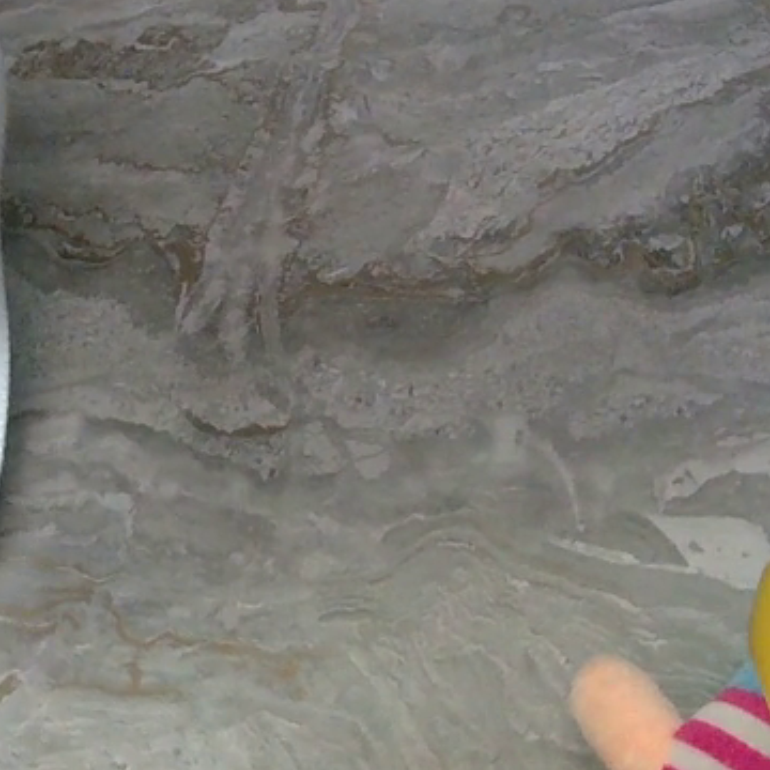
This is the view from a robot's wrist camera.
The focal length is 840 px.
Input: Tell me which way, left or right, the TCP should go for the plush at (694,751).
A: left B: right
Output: B
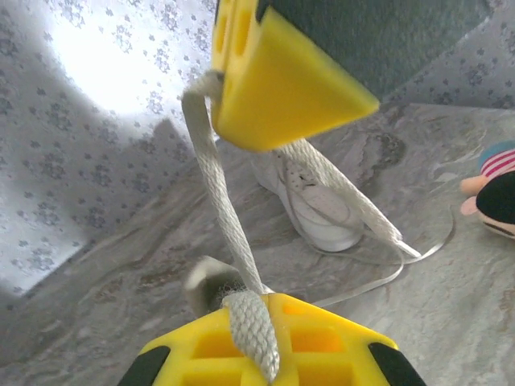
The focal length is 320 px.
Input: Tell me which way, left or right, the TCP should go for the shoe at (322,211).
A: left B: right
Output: B
